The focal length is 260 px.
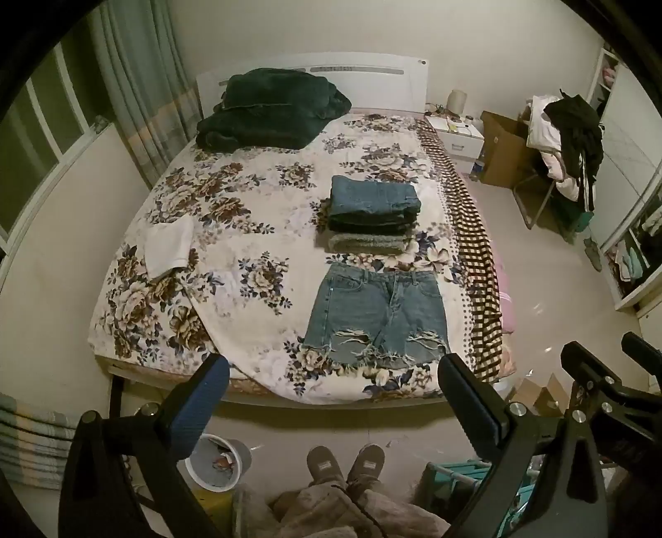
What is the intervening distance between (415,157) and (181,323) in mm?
1343

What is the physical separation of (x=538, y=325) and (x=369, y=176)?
1.371 m

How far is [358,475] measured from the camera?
823 millimetres

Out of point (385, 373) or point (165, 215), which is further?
point (165, 215)

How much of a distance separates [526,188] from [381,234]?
2012 millimetres

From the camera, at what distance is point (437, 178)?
3.588 feet

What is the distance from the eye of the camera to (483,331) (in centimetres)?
71.8

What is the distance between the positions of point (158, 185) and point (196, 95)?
1.047m

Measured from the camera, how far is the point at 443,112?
161.6 cm

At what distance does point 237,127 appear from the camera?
3.980ft

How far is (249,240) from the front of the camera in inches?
36.26

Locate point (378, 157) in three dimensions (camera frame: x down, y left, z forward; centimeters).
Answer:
(-63.9, -24.9, 119.5)

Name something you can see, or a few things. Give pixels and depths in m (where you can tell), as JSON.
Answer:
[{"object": "floral bed", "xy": [232, 232], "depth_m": 0.946}, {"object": "checked blanket", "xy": [476, 257], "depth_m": 0.840}, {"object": "white folded cloth", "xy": [168, 246], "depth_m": 0.883}, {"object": "clothes-laden chair", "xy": [559, 141]}, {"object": "grey garment", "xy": [372, 217], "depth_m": 0.753}, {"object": "bin", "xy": [217, 462]}]

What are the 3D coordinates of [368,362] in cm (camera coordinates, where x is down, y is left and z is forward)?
(24.3, -10.9, 71.4)

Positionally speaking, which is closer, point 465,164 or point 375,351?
point 375,351

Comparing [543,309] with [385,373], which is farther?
[543,309]

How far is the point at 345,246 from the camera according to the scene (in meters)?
0.861

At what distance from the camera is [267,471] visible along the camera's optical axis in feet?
2.825
